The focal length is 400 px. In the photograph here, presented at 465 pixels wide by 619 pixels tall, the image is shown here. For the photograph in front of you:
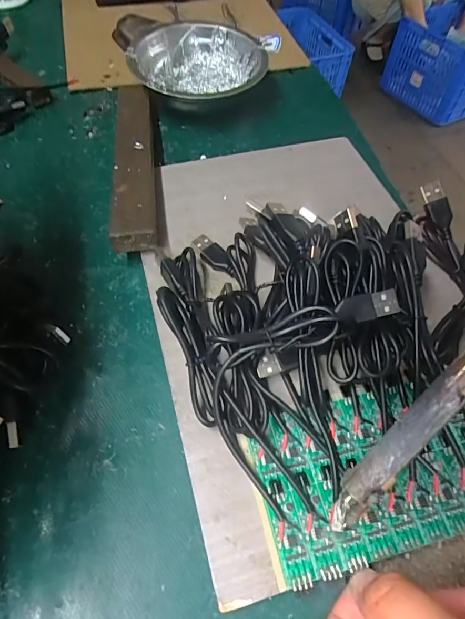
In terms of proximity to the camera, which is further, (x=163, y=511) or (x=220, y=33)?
(x=220, y=33)

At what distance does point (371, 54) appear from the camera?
118.4 centimetres

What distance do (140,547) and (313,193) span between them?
0.264 meters

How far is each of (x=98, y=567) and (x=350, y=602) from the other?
0.373ft

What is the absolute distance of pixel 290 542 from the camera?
0.606ft

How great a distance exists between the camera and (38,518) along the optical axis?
0.637 ft

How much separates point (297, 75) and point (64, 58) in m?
0.246

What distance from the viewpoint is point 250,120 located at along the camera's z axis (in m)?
0.365

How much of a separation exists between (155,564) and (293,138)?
346 millimetres

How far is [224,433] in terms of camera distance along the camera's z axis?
0.661 ft

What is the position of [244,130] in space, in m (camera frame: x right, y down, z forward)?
(0.011, -0.162, 0.359)

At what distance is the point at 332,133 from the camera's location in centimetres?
35.0

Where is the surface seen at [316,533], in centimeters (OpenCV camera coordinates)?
(4.0, 10.6, 18.7)

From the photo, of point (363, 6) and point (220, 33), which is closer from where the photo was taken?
point (220, 33)

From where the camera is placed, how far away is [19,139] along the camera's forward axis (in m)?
0.345

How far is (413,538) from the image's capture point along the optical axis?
0.186 m

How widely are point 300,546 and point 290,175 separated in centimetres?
25.8

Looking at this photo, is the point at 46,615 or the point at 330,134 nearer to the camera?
the point at 46,615

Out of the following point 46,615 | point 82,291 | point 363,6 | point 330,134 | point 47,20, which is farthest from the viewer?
point 363,6

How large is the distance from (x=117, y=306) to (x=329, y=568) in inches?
7.46

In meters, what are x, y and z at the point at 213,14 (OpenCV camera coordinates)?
(-0.021, -0.334, 0.450)

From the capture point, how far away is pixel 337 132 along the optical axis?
1.140ft

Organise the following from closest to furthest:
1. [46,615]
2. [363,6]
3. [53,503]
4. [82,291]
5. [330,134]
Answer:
[46,615] → [53,503] → [82,291] → [330,134] → [363,6]
